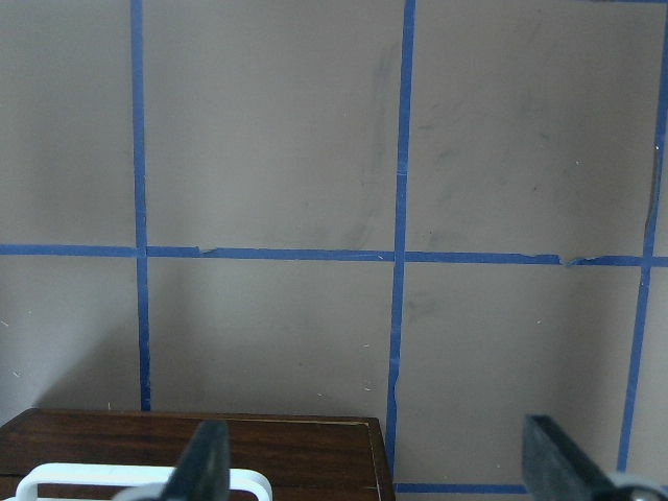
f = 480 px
[INFO] alignment offset from the gripper's centerline to the white handle at 73,474: 18.5cm to the left, then 10.2cm down.
[INFO] remaining fingertip advance to the white handle at 73,474: 14.7cm.
